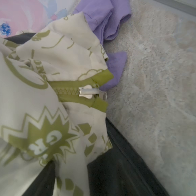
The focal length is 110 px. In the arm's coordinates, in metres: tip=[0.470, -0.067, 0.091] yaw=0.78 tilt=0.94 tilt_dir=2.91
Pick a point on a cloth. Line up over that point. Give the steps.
Cloth: pixel (107, 17)
Going straight down, the gripper lands at: (110, 158)
Error right in the image ≈ 0.012 m (measured parallel to the ground, though from here the point appears left of the landing spot)
Error up in the image ≈ 0.187 m
Image right, in the arm's axes = (cos(yaw), sin(yaw)) = (cos(0.78), sin(0.78)) = (0.711, 0.703)
Image up, in the arm's axes = (-sin(yaw), cos(yaw)) = (-0.703, 0.711)
Move = error right × image right + error up × image up = 0.012 × (0.711, 0.703) + 0.187 × (-0.703, 0.711) = (-0.123, 0.141) m
Goal = tip + move = (0.470, -0.067) + (-0.123, 0.141) = (0.347, 0.074) m
Distance to move = √((-0.123)² + 0.141²) = 0.187 m
Lined up to begin with (within 0.02 m)? 0.187 ≥ 0.02, so no
